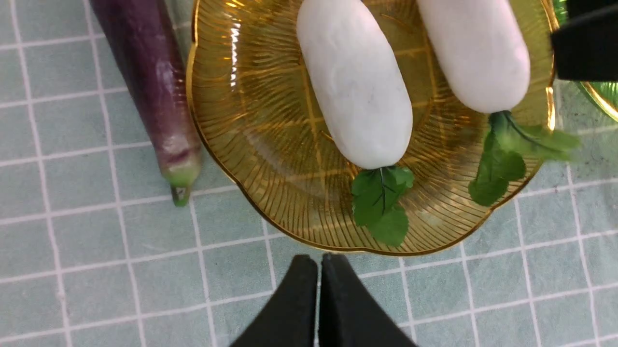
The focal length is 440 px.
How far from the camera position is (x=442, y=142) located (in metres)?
0.33

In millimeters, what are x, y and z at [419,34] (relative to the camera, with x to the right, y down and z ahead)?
(82, -109, 329)

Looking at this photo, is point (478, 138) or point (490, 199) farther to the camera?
point (478, 138)

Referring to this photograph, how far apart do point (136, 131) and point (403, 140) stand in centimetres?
18.4

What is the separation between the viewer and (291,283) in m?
0.10

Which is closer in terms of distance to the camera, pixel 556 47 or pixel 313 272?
pixel 313 272

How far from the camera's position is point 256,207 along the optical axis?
0.28 meters

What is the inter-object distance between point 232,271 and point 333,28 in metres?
0.18

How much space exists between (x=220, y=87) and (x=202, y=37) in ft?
0.11

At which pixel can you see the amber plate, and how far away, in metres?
(251,121), 0.313 metres

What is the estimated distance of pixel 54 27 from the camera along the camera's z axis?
304 mm

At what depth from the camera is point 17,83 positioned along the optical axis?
0.30 metres

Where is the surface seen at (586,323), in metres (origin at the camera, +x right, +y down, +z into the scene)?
(0.212, 0.112, 0.337)

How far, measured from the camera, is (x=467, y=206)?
30.6 cm

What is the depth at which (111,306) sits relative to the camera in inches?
11.84

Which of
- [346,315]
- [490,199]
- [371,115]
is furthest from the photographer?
[490,199]

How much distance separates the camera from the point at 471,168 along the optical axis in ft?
1.06

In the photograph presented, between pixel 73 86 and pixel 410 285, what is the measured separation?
279mm
